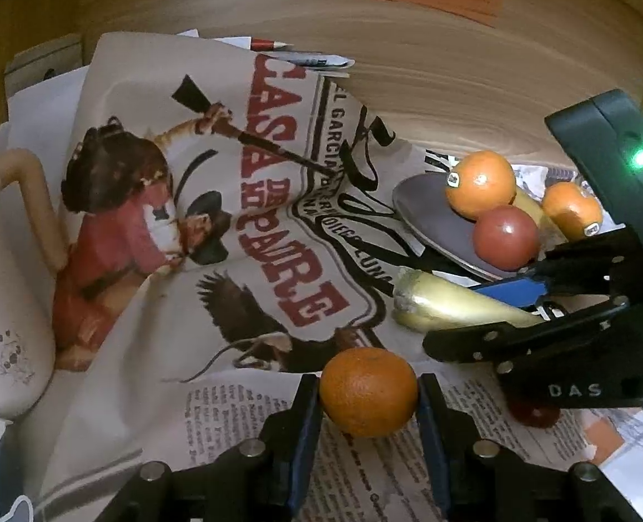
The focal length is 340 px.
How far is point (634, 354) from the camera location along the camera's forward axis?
2.93 inches

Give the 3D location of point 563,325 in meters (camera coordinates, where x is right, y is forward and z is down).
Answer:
(0.097, 0.111, 0.024)

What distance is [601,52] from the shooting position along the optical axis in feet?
0.960

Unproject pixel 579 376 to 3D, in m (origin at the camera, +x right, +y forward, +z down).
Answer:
(0.089, 0.089, 0.039)

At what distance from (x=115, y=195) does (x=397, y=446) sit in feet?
0.734

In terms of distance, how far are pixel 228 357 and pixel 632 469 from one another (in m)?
0.233

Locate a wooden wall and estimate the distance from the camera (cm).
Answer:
(426, 67), 32.8 cm

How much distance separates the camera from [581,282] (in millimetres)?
147

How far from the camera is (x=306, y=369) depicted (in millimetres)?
163

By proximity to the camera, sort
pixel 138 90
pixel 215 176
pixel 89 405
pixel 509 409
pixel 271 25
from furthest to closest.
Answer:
1. pixel 271 25
2. pixel 215 176
3. pixel 138 90
4. pixel 509 409
5. pixel 89 405

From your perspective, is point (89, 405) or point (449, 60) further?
point (449, 60)

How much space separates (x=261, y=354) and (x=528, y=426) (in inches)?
5.60

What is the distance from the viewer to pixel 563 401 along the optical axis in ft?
0.304

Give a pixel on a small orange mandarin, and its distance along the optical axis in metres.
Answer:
(368, 390), 0.097 metres

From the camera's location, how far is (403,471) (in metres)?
0.117

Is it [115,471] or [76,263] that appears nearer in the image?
[115,471]

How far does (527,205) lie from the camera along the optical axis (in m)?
0.262

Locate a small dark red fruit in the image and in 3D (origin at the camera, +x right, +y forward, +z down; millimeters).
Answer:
[534, 412], at (100, 128, 71)

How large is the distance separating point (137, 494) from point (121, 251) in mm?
188

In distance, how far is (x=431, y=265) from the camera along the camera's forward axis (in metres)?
0.240
